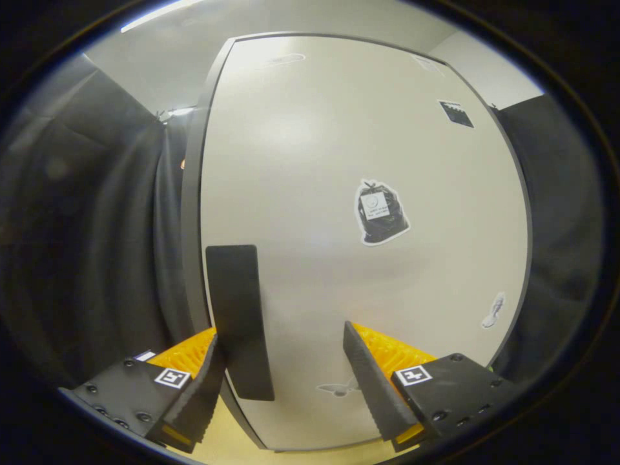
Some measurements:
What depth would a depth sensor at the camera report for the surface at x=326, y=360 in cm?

13.3 centimeters

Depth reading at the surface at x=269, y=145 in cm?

14.7 centimeters

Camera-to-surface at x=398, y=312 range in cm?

14.3 centimeters

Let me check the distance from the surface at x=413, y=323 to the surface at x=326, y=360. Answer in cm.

7.7 centimeters

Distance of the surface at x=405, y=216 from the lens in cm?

15.3 centimeters

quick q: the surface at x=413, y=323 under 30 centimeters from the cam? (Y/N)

Y

